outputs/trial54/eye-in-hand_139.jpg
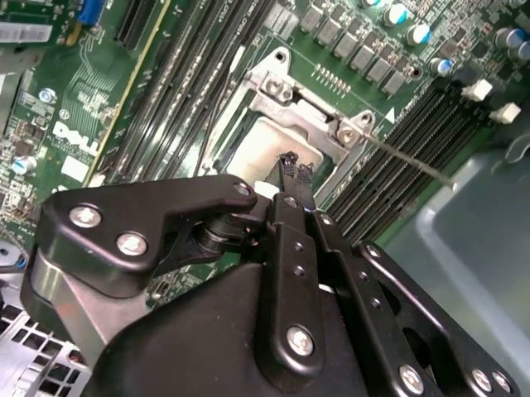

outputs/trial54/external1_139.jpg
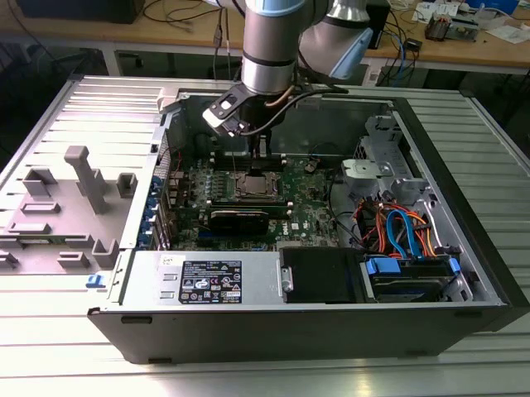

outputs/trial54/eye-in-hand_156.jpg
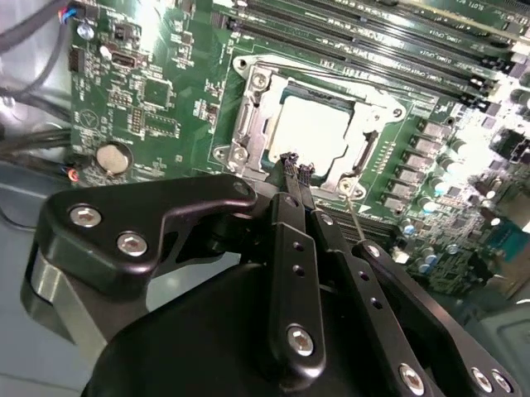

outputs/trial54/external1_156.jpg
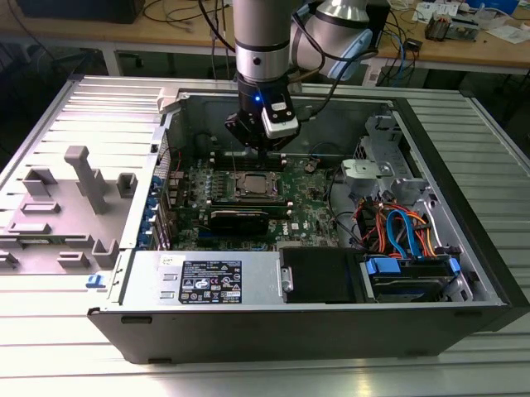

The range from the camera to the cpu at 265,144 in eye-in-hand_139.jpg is 175 mm.
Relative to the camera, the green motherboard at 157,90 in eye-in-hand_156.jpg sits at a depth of 193 mm.
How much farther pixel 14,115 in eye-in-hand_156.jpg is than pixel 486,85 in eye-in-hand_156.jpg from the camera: 54 mm.
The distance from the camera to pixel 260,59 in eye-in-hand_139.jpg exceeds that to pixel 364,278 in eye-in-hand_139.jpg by 65 mm.
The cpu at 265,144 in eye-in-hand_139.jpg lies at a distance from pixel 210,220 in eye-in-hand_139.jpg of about 76 mm.
